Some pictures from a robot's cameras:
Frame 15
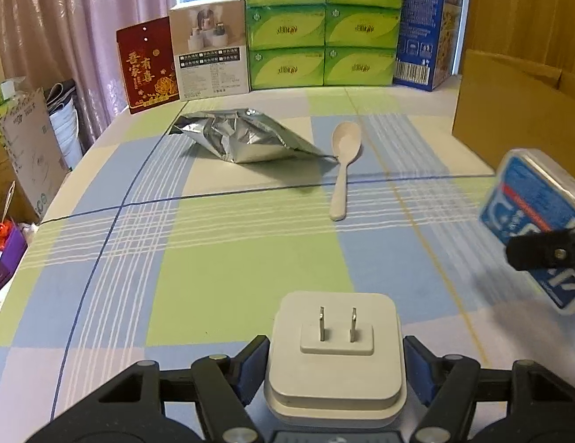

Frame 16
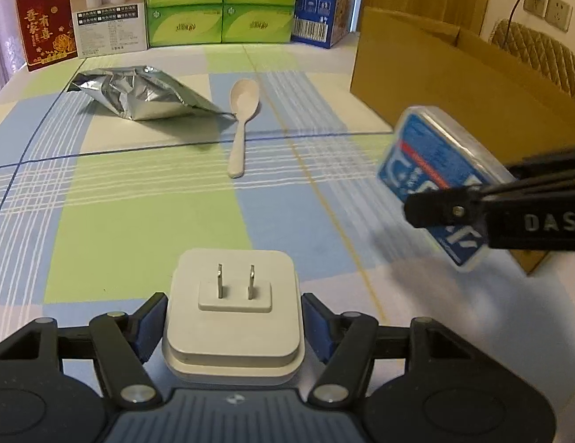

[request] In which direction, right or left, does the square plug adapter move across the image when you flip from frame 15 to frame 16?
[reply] left
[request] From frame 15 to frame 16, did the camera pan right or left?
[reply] right
